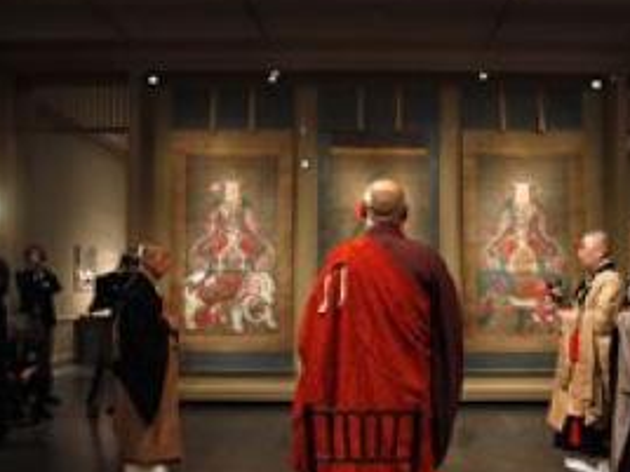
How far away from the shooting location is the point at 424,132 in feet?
32.1

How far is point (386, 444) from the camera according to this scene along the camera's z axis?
132 inches

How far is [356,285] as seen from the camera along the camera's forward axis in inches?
130

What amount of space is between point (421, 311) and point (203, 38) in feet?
22.4

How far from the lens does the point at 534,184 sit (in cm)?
973

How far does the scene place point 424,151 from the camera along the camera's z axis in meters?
9.76

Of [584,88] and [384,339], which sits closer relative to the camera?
[384,339]

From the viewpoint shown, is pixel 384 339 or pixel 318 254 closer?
pixel 384 339

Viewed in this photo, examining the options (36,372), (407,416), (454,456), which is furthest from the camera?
(36,372)

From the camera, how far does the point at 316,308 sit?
3364 mm

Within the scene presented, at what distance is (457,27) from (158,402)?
5230mm

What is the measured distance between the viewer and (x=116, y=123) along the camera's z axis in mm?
10142

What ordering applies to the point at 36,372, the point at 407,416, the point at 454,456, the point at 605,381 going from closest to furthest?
the point at 407,416 < the point at 605,381 < the point at 454,456 < the point at 36,372

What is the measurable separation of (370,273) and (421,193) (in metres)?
6.52

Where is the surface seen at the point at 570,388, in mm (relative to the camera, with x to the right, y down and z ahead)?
(1576, 938, 5905)

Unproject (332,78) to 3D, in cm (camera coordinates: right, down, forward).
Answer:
(19, -162, 979)

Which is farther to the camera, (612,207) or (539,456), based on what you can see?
(612,207)

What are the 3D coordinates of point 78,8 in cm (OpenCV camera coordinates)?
(-219, -213, 900)

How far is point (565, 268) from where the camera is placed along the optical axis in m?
9.66

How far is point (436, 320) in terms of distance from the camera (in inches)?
131

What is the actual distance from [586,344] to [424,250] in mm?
2684

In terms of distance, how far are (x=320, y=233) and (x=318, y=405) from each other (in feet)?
21.2

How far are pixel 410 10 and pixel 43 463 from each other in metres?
5.07
